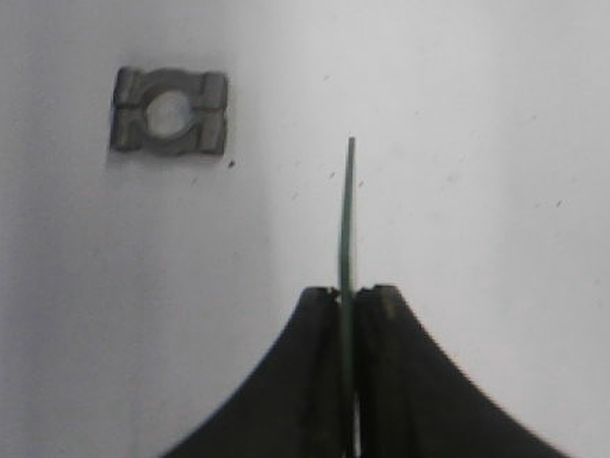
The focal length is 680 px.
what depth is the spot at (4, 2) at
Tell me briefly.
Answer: Roughly 13.9 in.
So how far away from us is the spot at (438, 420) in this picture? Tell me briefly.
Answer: Estimated at 3.0 in.
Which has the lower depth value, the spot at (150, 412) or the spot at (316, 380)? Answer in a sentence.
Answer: The spot at (316, 380) is in front.
